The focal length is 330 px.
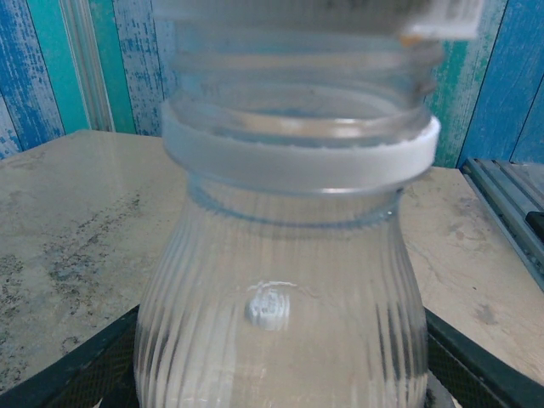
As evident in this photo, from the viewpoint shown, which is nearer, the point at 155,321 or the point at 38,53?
the point at 155,321

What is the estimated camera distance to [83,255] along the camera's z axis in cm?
31.5

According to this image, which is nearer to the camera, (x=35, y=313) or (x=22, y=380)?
(x=22, y=380)

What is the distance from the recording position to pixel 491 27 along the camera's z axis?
0.484 metres

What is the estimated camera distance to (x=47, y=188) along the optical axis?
0.433 metres

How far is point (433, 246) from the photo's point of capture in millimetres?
344

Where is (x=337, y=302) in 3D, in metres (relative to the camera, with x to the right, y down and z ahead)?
(0.014, 0.021, 0.073)

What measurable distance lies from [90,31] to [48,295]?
557 mm

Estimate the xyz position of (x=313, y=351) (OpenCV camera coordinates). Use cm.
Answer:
(0.8, 3.0, 6.8)

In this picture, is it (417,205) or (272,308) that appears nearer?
(272,308)

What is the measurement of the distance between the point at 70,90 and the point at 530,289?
0.775 meters

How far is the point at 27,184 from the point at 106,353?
0.483 meters

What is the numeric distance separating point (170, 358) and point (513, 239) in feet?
1.464

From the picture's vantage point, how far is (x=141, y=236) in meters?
0.345

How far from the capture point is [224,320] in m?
0.069

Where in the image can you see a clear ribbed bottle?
(280, 280)

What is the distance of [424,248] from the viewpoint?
342 mm

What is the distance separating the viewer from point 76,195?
1.377ft
